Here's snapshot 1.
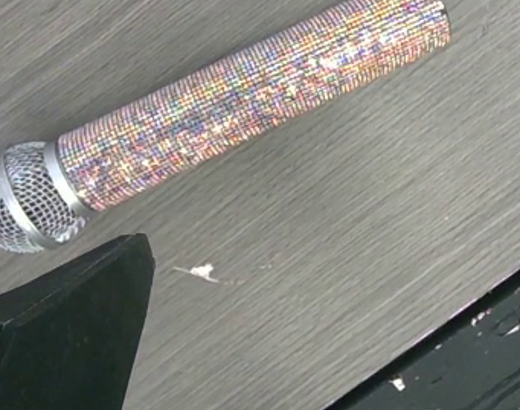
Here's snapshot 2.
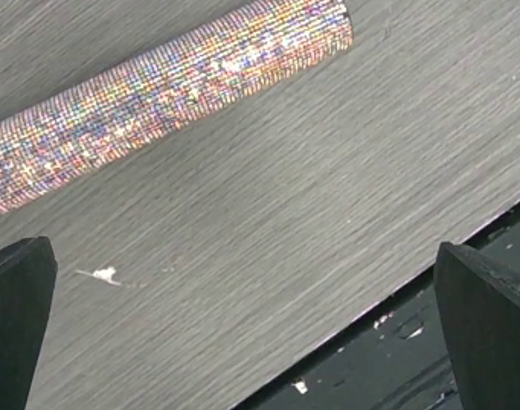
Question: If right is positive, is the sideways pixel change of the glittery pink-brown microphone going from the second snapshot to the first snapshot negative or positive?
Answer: Positive.

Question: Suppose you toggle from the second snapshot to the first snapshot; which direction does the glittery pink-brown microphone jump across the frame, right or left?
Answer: Right.

